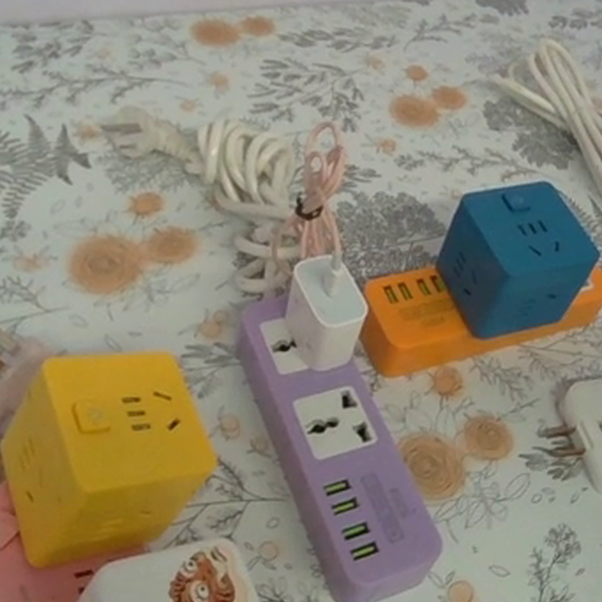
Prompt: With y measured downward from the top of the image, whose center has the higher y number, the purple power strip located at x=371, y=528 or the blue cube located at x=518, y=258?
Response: the purple power strip

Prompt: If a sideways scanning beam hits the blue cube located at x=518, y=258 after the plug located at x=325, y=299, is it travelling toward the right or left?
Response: right

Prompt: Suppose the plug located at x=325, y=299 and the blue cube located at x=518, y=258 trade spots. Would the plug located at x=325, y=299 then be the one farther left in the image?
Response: no

